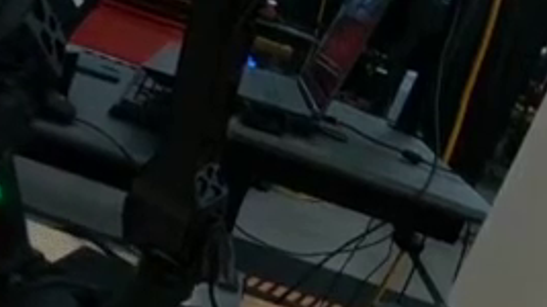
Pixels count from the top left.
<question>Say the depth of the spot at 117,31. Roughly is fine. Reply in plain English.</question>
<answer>249cm from the camera.</answer>
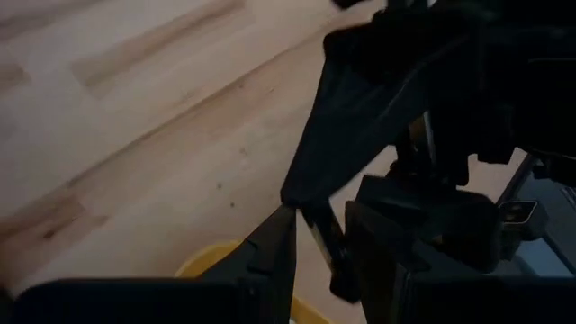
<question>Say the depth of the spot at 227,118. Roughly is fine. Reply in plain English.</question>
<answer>30cm from the camera.</answer>
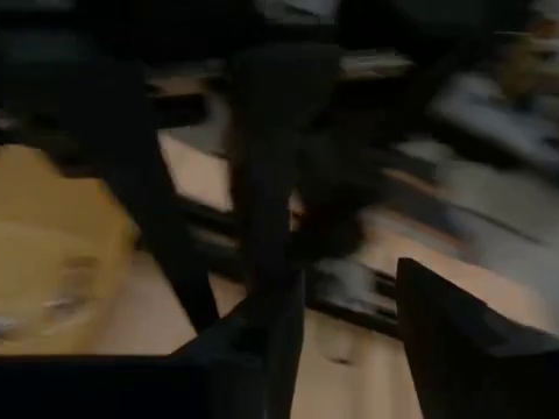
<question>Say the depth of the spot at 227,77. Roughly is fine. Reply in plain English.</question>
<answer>9cm from the camera.</answer>
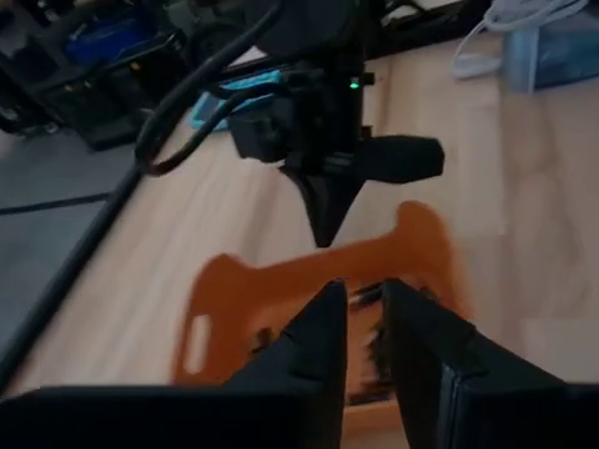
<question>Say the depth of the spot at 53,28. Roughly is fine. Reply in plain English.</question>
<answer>298cm from the camera.</answer>
